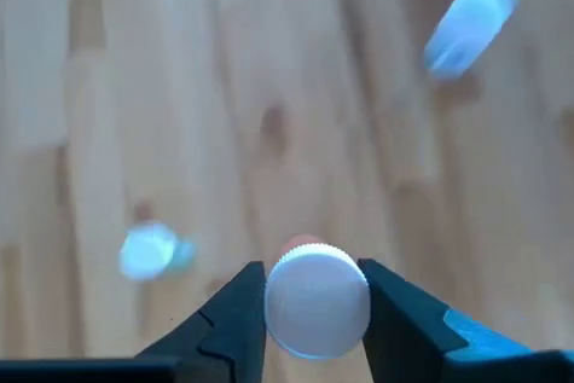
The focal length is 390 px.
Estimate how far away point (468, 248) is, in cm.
26.4
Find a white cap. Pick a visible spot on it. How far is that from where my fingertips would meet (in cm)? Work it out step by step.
Where the fingertips would meet: at (315, 275), depth ≈ 10.9 cm
White cap: at (316, 294), depth ≈ 9.1 cm
Forward = object depth − fingertip depth = 9.1 − 10.9 = -1.8 cm
Right of the fingertips ≈ -0.2 cm
Down from the fingertips ≈ 0.2 cm
Total distance = √(forward² + right² + down²) = √((-1.8)² + (-0.2)² + 0.2²) = 1.8 cm
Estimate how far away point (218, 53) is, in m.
0.29
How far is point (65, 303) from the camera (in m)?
0.27
